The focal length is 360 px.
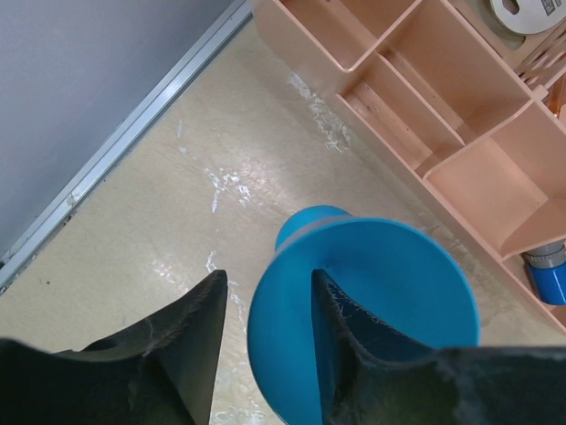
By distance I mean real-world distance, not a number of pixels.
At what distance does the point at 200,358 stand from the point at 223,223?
0.644 ft

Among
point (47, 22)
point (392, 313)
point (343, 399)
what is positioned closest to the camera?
point (343, 399)

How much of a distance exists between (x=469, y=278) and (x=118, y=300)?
28.9 cm

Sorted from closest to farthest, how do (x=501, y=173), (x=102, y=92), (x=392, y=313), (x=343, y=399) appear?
(x=343, y=399), (x=392, y=313), (x=501, y=173), (x=102, y=92)

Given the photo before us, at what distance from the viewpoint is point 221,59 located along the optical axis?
0.277 metres

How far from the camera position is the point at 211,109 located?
28.0cm

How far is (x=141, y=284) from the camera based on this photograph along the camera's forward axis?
29.3 centimetres

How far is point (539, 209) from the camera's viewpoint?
247 millimetres

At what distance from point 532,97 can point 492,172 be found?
0.245 feet

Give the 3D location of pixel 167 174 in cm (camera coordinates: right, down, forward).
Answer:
(-9.2, -3.1, 28.5)

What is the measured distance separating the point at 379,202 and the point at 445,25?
0.425 feet

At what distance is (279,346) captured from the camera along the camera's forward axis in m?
0.143

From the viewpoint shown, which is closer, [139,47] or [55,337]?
[139,47]

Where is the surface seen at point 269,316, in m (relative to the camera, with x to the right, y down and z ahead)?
(-0.005, 0.042, 0.143)

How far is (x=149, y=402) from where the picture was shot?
0.059 metres

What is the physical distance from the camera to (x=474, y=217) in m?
0.253

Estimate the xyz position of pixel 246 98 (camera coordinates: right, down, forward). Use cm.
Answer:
(-2.8, -8.9, 27.8)

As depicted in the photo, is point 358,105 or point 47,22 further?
point 358,105

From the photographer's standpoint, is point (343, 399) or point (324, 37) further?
point (324, 37)

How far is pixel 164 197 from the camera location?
0.287 m

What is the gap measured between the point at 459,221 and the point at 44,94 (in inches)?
11.30

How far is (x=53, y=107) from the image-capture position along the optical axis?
0.245m

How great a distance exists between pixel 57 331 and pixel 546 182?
1.289 ft
